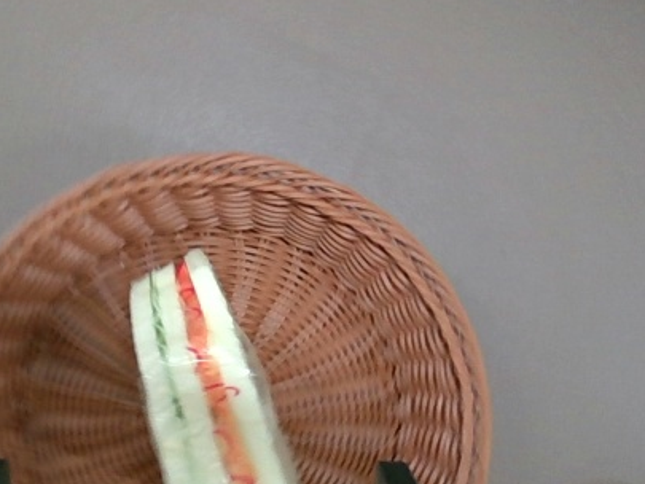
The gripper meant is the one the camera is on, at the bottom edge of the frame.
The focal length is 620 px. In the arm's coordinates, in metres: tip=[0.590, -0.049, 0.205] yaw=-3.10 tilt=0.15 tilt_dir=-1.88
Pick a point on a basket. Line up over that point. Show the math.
Basket: pixel (354, 320)
Going straight down, the gripper lands at: (201, 383)
Error right in the picture ~ 0.088 m
Error up in the picture ~ 0.019 m
Picture right, in the arm's axes = (cos(yaw), sin(yaw)) = (cos(-3.10), sin(-3.10)) = (-0.999, -0.042)
Picture up, in the arm's axes = (-sin(yaw), cos(yaw)) = (0.042, -0.999)
Move = error right * picture right + error up * picture up = 0.088 * (-0.999, -0.042) + 0.019 * (0.042, -0.999) = (-0.087, -0.023) m
Goal = tip + move = (0.590, -0.049) + (-0.087, -0.023) = (0.503, -0.072) m
Distance to move = sqrt((-0.087)**2 + (-0.023)**2) = 0.090 m
Lined up before the move (within 0.02 m)? 0.090 >= 0.02, so no
